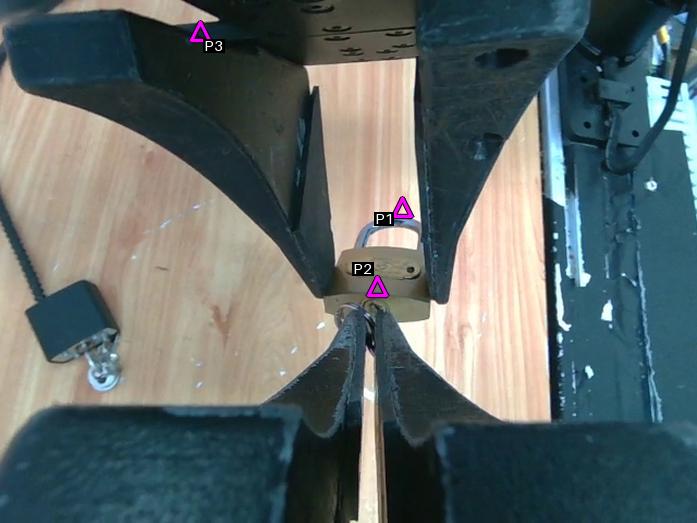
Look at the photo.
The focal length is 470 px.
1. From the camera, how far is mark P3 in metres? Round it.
0.10
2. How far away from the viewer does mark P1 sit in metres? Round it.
0.31
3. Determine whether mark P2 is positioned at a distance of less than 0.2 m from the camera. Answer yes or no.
Yes.
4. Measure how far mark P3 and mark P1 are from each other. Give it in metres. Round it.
0.22
